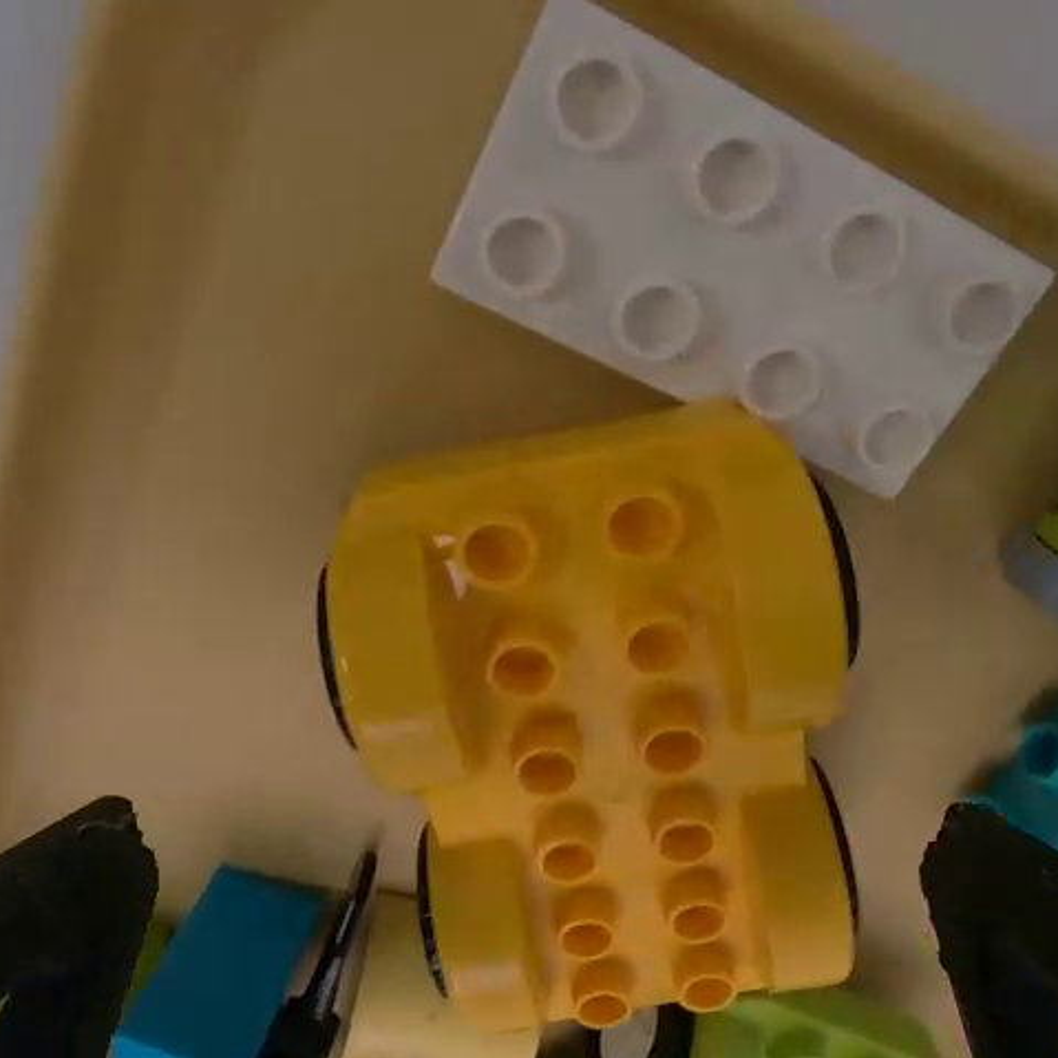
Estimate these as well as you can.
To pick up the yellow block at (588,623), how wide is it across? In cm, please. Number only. 5.4
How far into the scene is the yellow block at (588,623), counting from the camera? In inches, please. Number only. 4.0
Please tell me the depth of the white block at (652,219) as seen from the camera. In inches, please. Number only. 3.7
